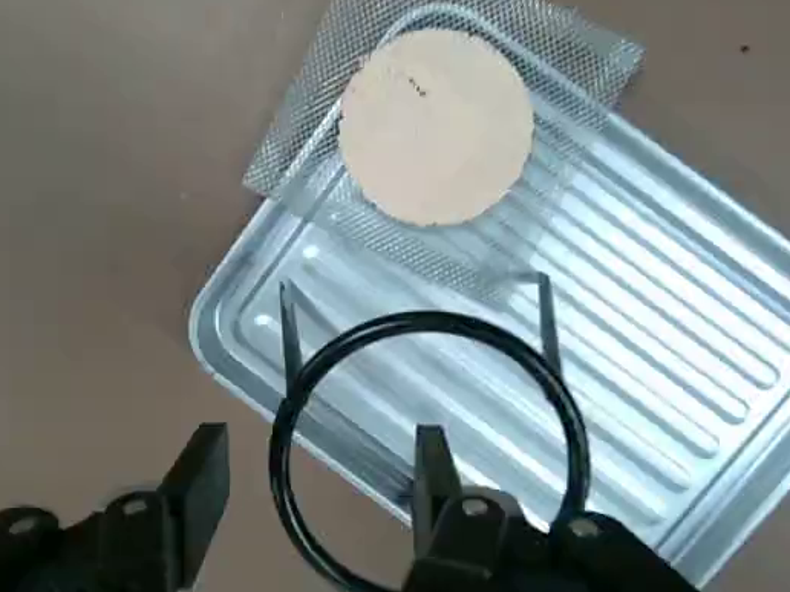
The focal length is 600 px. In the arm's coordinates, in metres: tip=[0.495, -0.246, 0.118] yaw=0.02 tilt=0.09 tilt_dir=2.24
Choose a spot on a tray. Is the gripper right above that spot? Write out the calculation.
Tray: at (697, 320)
Where the gripper would land: (356, 354)
Error right in the image: about 0.152 m
Error up in the image: about 0.017 m
Image right, in the arm's axes = (cos(yaw), sin(yaw)) = (cos(0.02), sin(0.02)) = (1.000, 0.020)
Image up, in the arm's axes = (-sin(yaw), cos(yaw)) = (-0.020, 1.000)
Move = error right * image right + error up * image up = 0.152 * (1.000, 0.020) + 0.017 * (-0.020, 1.000) = (0.152, 0.020) m
New position = tip + move = (0.495, -0.246) + (0.152, 0.020) = (0.647, -0.226) m
Distance to move = sqrt(0.152^2 + 0.020^2) = 0.153 m
Lined up (within 0.02 m)? 0.153 >= 0.02, so no
